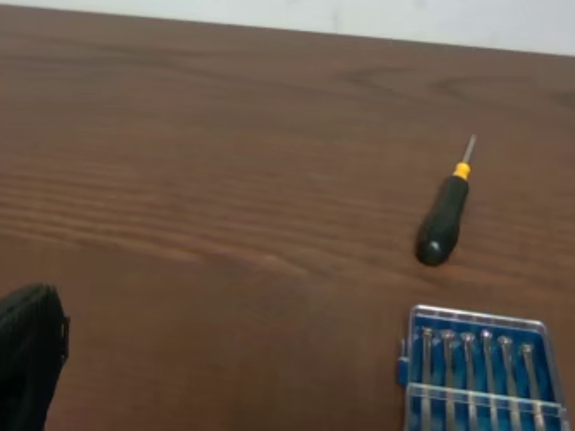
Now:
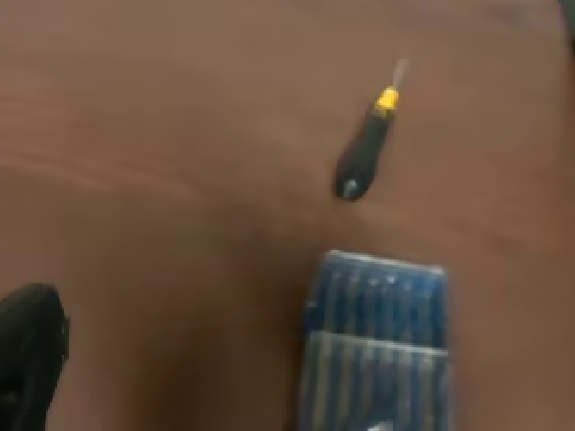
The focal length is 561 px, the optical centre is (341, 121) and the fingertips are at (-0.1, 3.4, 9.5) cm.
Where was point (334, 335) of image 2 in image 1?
[433, 388]
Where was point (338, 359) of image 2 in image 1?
[441, 414]
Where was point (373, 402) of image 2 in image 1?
out of view
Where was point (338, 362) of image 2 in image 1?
[442, 417]
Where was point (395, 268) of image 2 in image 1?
[489, 321]
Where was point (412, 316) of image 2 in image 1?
[514, 370]
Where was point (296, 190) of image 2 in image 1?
[379, 256]
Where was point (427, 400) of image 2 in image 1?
out of view
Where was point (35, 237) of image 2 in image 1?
[128, 303]
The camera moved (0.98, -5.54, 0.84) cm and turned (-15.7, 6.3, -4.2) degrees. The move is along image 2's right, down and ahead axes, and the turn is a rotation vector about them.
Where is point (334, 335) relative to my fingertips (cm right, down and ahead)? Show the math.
Match in image 1: (433, 388)
Lens distortion: small
Without the rotation = (433, 388) rotated by (15.7, -6.3, 4.2) degrees = (353, 219)
Parallax in y = 219 − 335 = -116 px
Pixels from centre = 219 − 121 = 98 px
Depth = (focal length × move down − pixels from centre × move ahead) ÷ parallax = (561 × (-5.54) − 98 × 0.84) ÷ (-116) = (-3107.94 − 82.32) ÷ (-116) = -3190.26 ÷ (-116) = 27.5 cm
Right of the camera = (x − centre x) × depth ÷ focal length = (334 − 341) × 27.5 ÷ 561 = -0.3 cm
Down from the camera = (y − centre y) × depth ÷ focal length = (335 − 121) × 27.5 ÷ 561 = 10.5 cm
Offset = (right, down, depth) − fingertips = (-0.3, 10.5, 27.5) − (-0.1, 3.4, 9.5) = (-0.2, 7.1, 18.0) cm
Would the fingertips close on that exact spot? no
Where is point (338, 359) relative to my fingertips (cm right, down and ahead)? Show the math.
Match in image 1: (441, 414)
Lens distortion: small
Without the rotation = (441, 414) rotated by (15.7, -6.3, 4.2) degrees = (358, 240)
Parallax in y = 240 − 359 = -119 px
Pixels from centre = 240 − 121 = 119 px
Depth = (focal length × move down − pixels from centre × move ahead) ÷ parallax = (561 × (-5.54) − 119 × 0.84) ÷ (-119) = (-3107.94 − 99.96) ÷ (-119) = -3207.9 ÷ (-119) = 27.0 cm
Right of the camera = (x − centre x) × depth ÷ focal length = (338 − 341) × 27.0 ÷ 561 = -0.1 cm
Down from the camera = (y − centre y) × depth ÷ focal length = (359 − 121) × 27.0 ÷ 561 = 11.5 cm
Offset = (right, down, depth) − fingertips = (-0.1, 11.5, 27.0) − (-0.1, 3.4, 9.5) = (0.0, 8.1, 17.5) cm
Would the fingertips close on that exact spot? no
